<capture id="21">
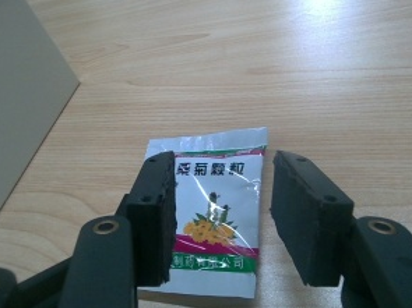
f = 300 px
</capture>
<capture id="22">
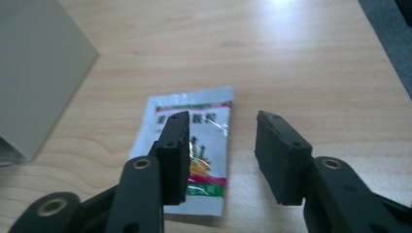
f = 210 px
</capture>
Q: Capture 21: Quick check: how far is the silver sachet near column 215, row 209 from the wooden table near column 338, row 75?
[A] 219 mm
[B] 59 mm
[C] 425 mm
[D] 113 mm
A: D
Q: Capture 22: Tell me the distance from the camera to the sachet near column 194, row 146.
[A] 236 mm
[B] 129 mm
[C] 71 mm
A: B
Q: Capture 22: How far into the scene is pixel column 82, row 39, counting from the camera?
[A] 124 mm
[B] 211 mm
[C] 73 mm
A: B
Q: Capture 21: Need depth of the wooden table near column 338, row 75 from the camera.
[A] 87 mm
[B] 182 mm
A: B
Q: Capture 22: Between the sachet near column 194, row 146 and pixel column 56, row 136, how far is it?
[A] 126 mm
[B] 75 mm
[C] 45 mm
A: A
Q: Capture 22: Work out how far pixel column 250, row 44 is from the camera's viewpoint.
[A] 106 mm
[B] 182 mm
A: B
